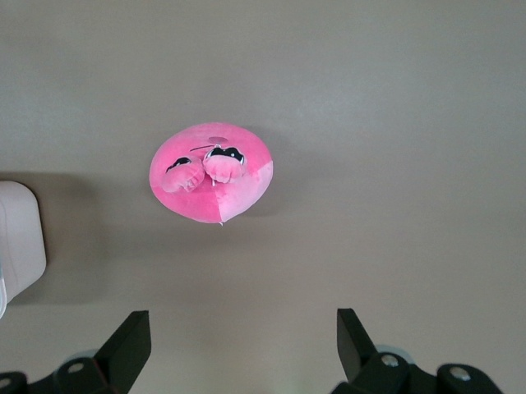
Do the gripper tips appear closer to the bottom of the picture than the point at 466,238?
Yes.

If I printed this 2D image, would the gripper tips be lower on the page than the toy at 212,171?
Yes.

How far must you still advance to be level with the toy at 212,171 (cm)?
About 23.5 cm, forward only.

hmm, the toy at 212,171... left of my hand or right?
Left for the toy at 212,171.

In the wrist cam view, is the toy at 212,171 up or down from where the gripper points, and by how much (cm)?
About 6.5 cm up.

